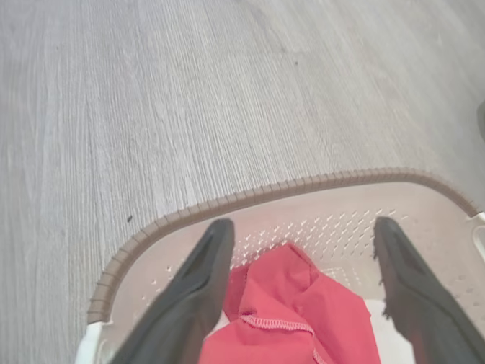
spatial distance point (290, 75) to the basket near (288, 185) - 13 inches
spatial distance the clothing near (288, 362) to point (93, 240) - 10 inches
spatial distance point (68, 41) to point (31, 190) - 10 inches
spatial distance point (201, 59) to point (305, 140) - 8 inches
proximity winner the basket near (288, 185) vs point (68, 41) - The basket near (288, 185)
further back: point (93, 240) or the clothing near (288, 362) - Point (93, 240)
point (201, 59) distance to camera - 22 inches
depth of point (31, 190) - 17 inches
